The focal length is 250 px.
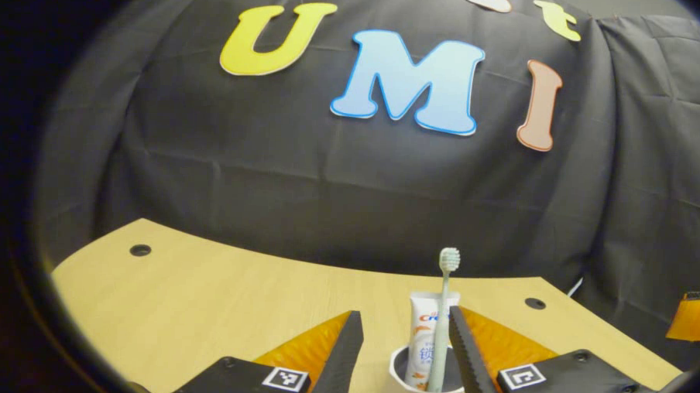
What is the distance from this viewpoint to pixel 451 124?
63.7 cm

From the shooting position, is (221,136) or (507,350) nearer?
(507,350)

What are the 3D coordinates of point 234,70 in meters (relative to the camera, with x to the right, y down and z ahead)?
(-0.409, -0.458, 0.654)

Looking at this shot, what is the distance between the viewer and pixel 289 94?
0.661 metres

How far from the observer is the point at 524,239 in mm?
658

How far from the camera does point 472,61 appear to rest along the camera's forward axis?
1.980ft

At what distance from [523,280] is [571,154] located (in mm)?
538

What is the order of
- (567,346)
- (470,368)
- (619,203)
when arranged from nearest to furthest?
(470,368)
(567,346)
(619,203)

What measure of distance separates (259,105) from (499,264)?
3.107 ft

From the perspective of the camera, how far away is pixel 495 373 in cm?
5.7

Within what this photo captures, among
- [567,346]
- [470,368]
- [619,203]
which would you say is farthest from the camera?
[619,203]

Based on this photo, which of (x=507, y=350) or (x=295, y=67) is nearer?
(x=507, y=350)

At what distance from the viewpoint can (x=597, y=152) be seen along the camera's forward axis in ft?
1.898

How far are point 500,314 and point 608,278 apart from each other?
599 millimetres

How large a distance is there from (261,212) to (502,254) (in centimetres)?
76.8

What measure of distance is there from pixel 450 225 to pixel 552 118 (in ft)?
1.846

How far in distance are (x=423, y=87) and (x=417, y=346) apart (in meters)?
0.701

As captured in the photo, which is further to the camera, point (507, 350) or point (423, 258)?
point (423, 258)

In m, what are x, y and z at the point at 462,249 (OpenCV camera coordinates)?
(0.336, 0.186, 0.680)

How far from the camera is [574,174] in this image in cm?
60.6

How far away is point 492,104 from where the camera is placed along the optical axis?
615mm

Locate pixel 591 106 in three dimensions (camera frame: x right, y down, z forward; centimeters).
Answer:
(91.5, -42.8, 55.7)

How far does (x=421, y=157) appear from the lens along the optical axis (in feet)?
2.154
